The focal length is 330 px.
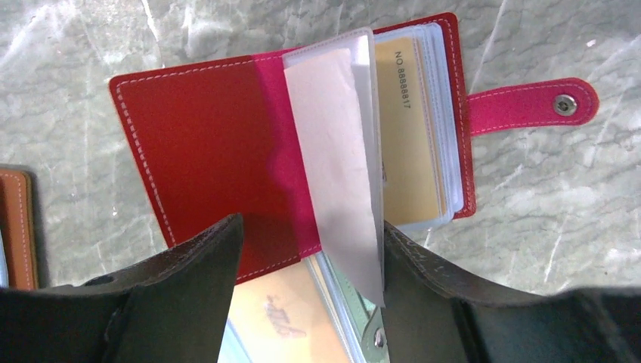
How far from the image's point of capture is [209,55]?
16.1cm

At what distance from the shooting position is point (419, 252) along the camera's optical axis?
0.098 meters

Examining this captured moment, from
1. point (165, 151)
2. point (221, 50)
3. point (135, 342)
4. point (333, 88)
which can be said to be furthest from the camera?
point (221, 50)

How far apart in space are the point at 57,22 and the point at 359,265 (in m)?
0.182

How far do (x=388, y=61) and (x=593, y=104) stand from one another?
0.271ft

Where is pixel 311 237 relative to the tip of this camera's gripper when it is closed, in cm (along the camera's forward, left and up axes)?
(2.4, -0.2, -1.1)

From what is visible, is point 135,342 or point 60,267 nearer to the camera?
point 135,342

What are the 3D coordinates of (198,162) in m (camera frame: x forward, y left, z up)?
(0.147, 0.055, 0.009)

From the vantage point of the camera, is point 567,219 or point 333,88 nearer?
point 333,88

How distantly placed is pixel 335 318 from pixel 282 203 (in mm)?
78

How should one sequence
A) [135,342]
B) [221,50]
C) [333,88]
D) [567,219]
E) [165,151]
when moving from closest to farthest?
[135,342]
[333,88]
[165,151]
[221,50]
[567,219]

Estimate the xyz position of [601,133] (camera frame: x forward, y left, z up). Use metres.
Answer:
(0.171, -0.149, 0.027)

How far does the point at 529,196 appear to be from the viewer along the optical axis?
180mm

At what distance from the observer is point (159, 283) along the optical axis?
0.073m

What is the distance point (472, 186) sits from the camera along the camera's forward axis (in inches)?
6.79

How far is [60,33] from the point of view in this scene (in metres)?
0.158

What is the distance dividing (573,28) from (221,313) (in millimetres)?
205

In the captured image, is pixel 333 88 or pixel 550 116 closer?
pixel 333 88

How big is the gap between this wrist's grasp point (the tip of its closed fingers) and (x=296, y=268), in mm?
44

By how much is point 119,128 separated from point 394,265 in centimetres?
15.5

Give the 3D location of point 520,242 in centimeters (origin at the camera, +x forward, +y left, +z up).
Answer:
(18.7, -11.6, -3.4)

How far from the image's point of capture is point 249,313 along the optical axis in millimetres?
189

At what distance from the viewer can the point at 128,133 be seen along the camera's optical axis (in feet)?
0.434

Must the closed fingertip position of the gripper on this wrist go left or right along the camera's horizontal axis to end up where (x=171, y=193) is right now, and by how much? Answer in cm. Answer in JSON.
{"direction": "left", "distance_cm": 5.9}

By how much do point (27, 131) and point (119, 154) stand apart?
0.159ft

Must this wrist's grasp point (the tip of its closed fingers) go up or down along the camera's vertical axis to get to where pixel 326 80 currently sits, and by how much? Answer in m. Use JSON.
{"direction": "up", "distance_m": 0.055}

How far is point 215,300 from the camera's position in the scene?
0.366 ft
